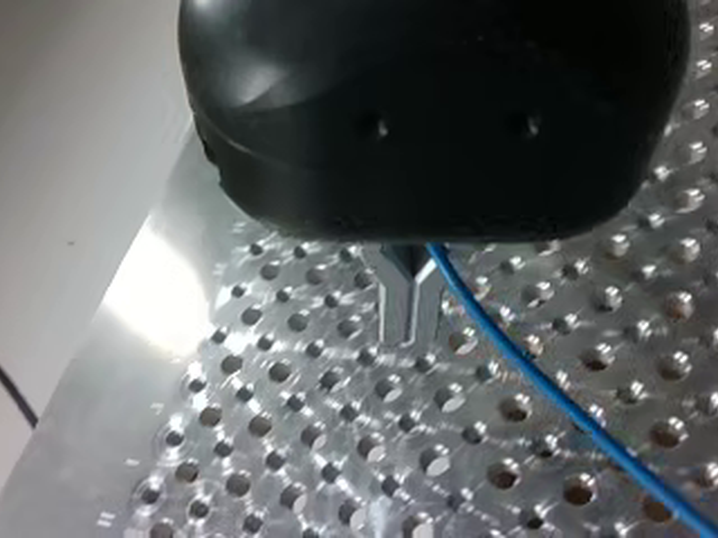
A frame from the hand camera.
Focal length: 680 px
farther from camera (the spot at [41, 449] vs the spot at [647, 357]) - the spot at [41, 449]
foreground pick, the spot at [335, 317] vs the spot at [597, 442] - the spot at [597, 442]
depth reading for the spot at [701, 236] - 21.3cm
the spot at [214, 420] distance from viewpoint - 23.6cm
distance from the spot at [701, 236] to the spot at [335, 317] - 12.1cm
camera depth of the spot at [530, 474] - 19.1cm
